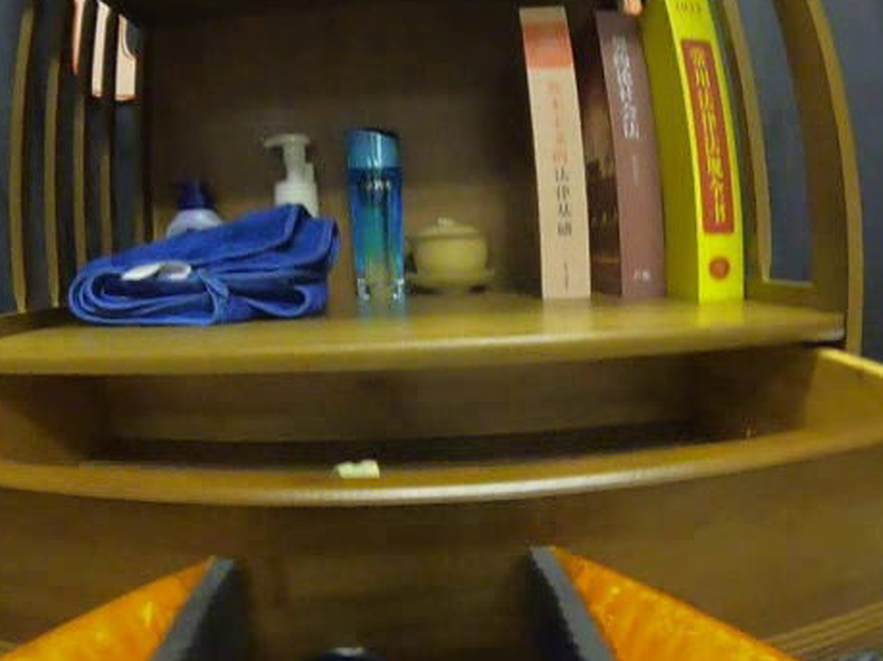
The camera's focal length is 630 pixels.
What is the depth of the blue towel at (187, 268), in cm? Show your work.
Physical size ≈ 19.8 cm
Endpoints: (75, 278), (334, 257)
Apparent size = sqrt((334 - 75)^2 + (278 - 257)^2) = 260 px
Distance from the camera = focal length * physical size / apparent size = 630 * 19.8 / 260 = 48.0 cm
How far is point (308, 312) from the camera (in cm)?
45.7
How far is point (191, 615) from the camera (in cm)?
11.7
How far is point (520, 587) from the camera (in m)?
0.157
